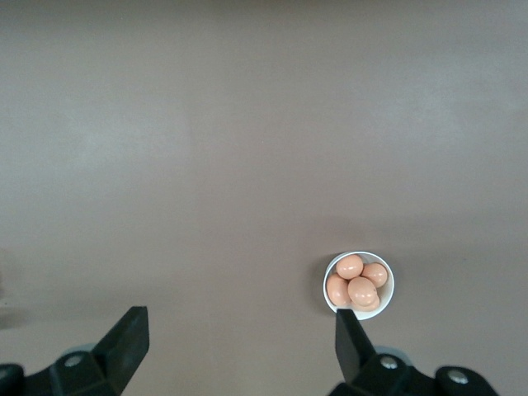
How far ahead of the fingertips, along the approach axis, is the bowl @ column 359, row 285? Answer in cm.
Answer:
That'd be 33.4 centimetres.
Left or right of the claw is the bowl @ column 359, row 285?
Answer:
I'm going with right.
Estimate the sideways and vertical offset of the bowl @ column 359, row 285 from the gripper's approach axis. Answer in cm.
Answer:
It's 16.4 centimetres to the right and 11.8 centimetres down.
